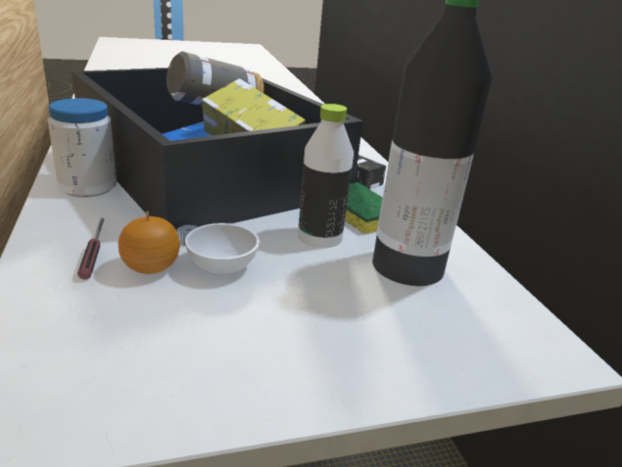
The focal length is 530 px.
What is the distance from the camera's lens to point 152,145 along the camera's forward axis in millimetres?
627

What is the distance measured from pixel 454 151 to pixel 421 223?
0.09 m

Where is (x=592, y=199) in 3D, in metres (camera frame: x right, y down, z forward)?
(0.439, -0.054, 0.822)

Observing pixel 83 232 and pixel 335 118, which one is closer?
pixel 335 118

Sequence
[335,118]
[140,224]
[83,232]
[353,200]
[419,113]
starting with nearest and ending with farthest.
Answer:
[419,113] < [140,224] < [335,118] < [83,232] < [353,200]

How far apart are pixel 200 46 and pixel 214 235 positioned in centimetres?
145.2

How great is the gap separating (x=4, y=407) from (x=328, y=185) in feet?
1.27

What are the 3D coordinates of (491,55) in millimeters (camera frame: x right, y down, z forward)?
(359, -355, 1045)

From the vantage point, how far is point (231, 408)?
421mm

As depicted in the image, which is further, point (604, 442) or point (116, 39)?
point (116, 39)

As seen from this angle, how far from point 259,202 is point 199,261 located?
6.74 inches

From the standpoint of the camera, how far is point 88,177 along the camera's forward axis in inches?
28.19

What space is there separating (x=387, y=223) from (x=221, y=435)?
297 mm

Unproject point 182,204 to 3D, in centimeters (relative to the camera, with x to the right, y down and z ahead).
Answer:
(-15.7, -3.6, 64.4)

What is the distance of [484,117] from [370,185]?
38.5 centimetres

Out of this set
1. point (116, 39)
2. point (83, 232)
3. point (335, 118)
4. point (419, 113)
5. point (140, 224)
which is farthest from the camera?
point (116, 39)

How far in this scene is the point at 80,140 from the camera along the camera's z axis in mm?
690

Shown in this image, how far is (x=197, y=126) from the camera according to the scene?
82.2cm

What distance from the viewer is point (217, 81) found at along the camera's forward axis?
0.79m

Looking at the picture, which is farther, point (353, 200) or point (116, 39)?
point (116, 39)

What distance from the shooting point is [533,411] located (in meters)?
0.47

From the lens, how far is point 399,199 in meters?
0.57

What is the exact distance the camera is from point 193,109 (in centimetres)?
101.6
